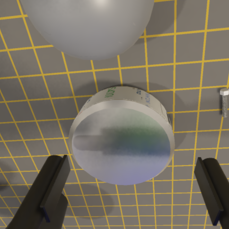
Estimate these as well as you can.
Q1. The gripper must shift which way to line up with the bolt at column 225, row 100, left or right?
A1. Right.

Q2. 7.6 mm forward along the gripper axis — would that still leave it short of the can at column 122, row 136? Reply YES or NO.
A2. YES.

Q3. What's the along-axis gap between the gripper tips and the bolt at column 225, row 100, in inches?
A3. 1.8 in.

